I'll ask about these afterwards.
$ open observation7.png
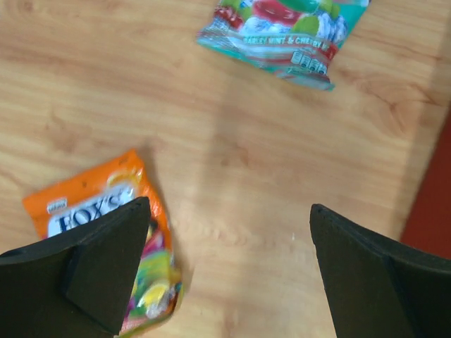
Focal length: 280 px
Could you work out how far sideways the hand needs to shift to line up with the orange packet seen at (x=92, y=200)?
13.3 centimeters to the left.
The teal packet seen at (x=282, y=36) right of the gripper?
Yes.
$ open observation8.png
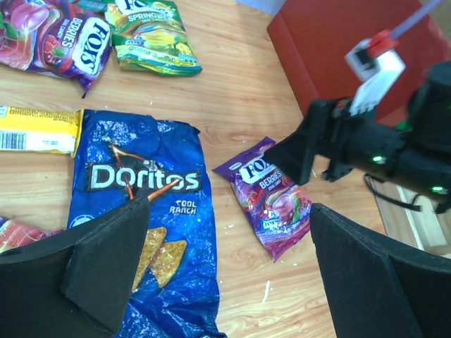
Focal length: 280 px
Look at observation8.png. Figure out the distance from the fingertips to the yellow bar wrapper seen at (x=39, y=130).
27.3 centimeters.
